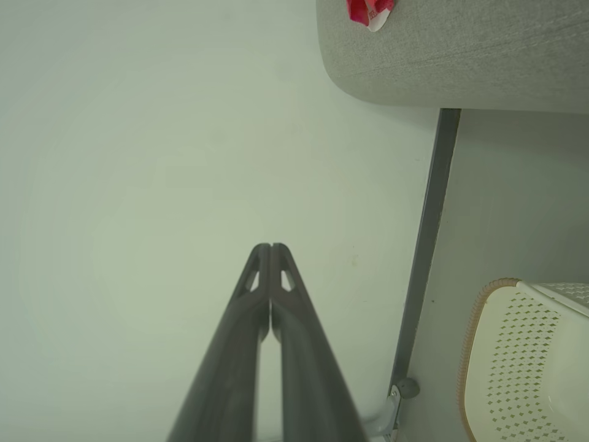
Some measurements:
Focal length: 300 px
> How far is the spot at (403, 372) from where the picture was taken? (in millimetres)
890 mm
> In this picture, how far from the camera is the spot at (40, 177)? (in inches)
20.9 in
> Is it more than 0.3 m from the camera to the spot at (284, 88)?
yes
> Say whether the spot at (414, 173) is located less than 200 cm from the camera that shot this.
yes
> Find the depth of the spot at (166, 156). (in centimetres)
56.7 cm
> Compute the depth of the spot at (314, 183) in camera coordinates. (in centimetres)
64.2 cm
